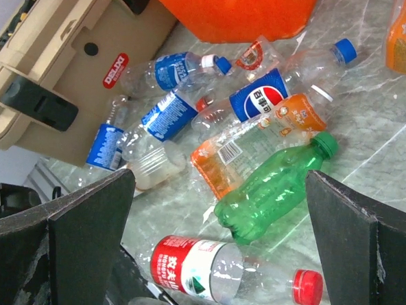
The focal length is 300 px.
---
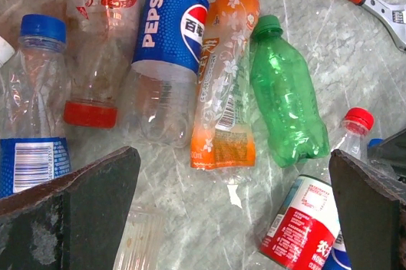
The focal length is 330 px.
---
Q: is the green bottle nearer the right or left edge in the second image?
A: right
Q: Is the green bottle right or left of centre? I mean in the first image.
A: right
